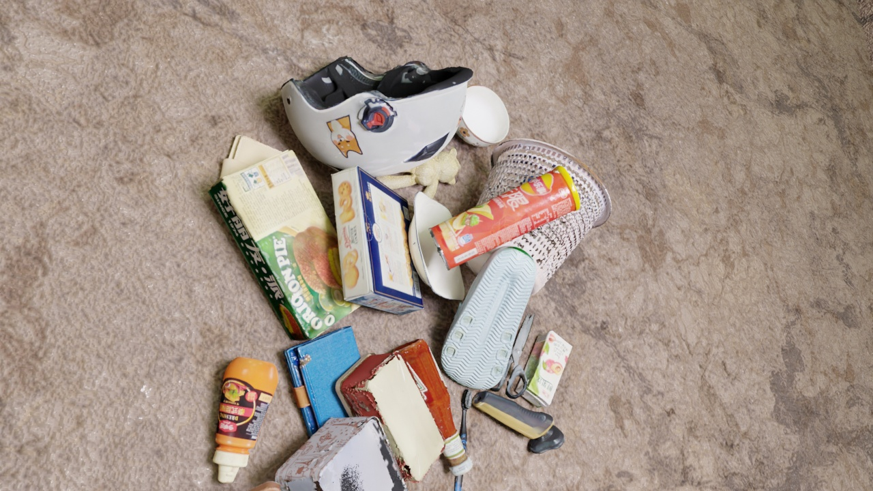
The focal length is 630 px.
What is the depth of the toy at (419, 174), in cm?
103.5
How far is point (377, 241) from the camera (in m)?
0.88
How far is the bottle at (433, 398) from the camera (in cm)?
92.8
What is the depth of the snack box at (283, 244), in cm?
85.4
